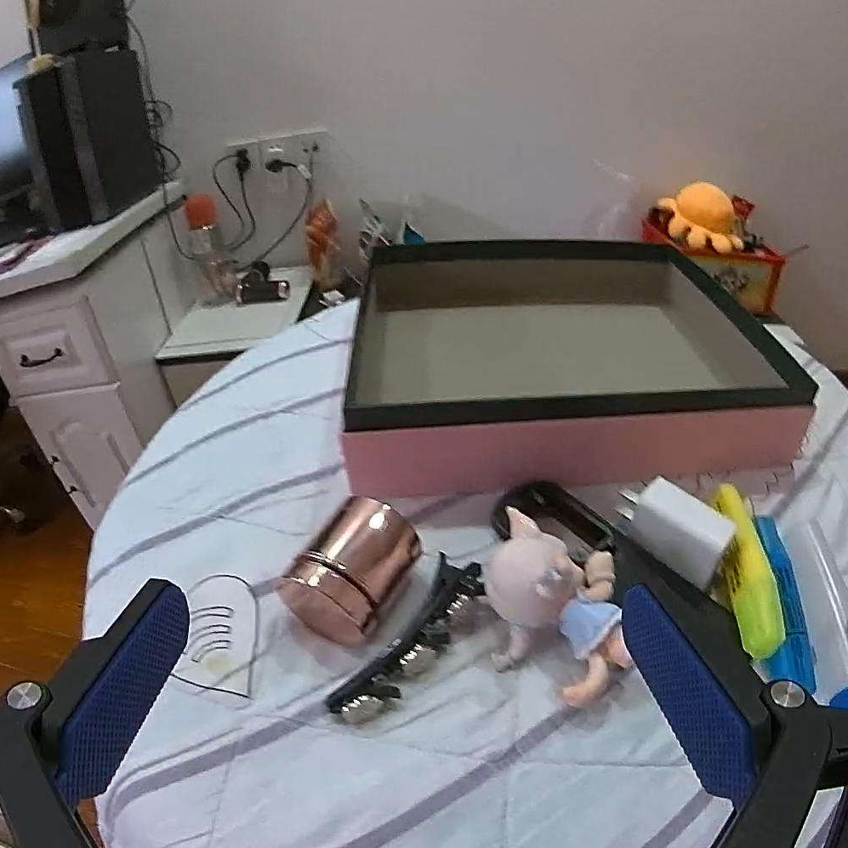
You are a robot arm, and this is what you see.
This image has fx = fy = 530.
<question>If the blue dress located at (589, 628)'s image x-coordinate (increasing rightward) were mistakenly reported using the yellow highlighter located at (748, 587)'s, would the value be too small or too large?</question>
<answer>too large</answer>
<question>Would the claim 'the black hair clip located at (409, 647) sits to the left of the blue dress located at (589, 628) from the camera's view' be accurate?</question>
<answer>yes</answer>
